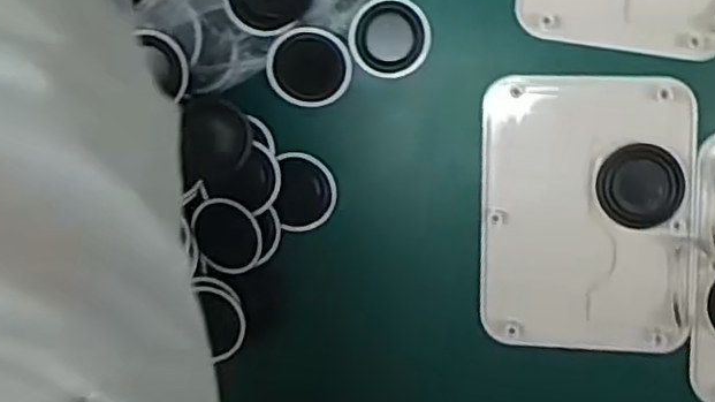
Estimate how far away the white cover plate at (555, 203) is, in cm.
34.3
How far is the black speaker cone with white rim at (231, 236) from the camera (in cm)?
36.1
